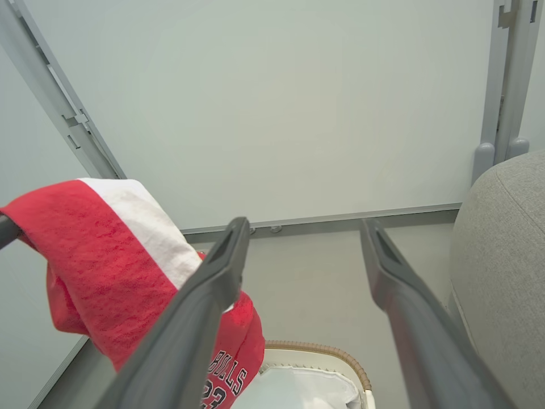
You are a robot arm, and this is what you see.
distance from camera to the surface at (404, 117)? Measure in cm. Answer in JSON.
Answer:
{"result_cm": 58.5}
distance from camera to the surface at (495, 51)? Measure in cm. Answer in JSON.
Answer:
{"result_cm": 48.2}
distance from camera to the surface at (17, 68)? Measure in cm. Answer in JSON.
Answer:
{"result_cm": 59.2}
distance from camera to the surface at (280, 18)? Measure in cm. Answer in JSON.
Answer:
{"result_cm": 53.6}
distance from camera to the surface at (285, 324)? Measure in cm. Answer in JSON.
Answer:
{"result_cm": 62.7}
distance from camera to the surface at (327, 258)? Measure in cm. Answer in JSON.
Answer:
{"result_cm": 74.9}
